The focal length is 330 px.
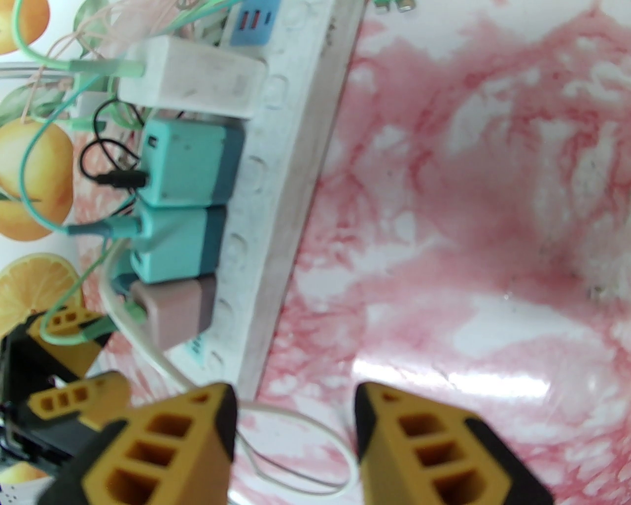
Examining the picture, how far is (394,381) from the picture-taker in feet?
0.506

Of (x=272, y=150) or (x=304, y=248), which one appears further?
(x=304, y=248)

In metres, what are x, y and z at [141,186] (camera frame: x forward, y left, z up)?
(0.136, 0.070, 0.024)

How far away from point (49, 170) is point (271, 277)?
67.8cm

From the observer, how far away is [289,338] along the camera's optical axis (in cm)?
19.9

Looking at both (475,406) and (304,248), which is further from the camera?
(304,248)

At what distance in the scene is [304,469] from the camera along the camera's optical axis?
0.207 meters

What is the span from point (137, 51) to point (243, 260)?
120mm

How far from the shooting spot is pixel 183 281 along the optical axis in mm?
172

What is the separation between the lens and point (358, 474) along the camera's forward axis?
0.570 ft

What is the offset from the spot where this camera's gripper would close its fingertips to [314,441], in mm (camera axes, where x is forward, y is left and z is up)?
(106, -11, -91)

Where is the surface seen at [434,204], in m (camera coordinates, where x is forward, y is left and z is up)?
(0.134, -0.060, 0.016)

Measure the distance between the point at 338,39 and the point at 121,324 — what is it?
0.164m

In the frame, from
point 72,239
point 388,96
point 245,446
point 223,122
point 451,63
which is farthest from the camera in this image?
point 72,239

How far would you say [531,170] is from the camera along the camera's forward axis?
0.338ft

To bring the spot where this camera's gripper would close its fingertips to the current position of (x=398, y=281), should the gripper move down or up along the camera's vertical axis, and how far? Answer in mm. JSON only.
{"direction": "up", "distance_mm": 29}

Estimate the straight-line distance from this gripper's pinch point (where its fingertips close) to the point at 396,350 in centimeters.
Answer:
7.9

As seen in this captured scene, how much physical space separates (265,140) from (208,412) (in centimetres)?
12.1

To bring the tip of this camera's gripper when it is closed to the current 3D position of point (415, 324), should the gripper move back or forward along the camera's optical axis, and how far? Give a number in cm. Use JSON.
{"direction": "forward", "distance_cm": 5.5}

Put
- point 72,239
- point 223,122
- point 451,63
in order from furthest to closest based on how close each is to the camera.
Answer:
point 72,239 → point 223,122 → point 451,63

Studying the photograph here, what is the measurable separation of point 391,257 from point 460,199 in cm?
4.3

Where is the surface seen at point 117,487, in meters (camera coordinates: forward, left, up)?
(0.042, 0.036, -0.050)

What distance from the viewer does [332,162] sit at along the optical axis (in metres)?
0.165

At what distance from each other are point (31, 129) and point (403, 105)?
2.495 feet

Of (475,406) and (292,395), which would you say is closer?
(475,406)

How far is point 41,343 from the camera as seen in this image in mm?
159

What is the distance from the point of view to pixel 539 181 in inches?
4.00
